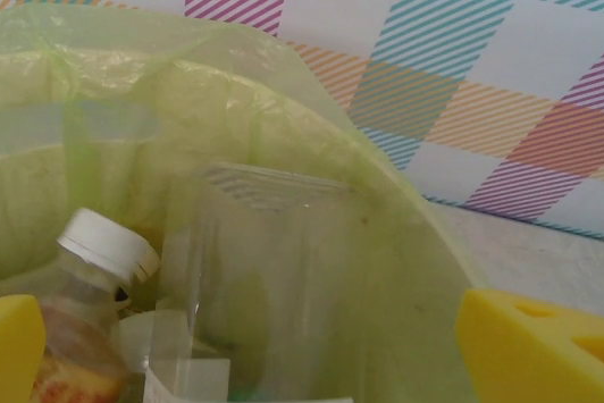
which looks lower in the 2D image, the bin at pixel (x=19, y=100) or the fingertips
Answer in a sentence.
In the 2D image, the fingertips appear lower than the bin at pixel (x=19, y=100).
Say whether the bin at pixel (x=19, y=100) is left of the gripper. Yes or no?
yes
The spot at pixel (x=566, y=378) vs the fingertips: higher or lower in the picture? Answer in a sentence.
The spot at pixel (x=566, y=378) is lower in the picture.
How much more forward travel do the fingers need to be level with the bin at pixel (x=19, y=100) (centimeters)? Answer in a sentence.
Projected onto the approach axis, the distance from the fingertips to the bin at pixel (x=19, y=100) comes to 10.5 cm.
